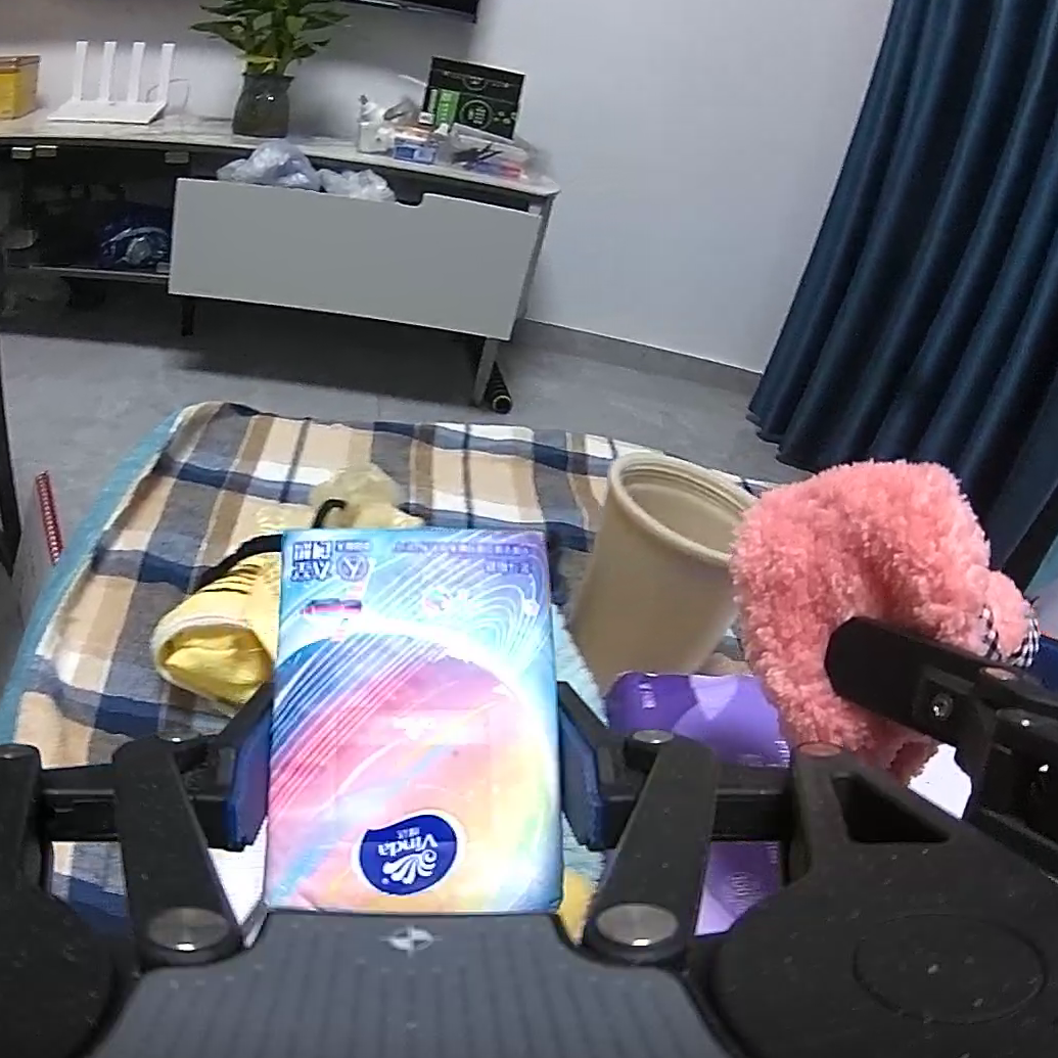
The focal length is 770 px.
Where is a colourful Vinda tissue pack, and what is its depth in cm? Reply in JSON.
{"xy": [414, 709], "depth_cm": 11.7}
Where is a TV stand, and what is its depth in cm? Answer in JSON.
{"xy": [358, 239], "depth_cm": 116.5}
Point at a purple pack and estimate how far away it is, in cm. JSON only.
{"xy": [690, 709], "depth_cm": 26.0}
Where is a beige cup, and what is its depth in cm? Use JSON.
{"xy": [670, 561], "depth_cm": 29.2}
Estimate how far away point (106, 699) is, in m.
0.297
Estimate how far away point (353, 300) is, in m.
1.231
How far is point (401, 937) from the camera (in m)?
0.062
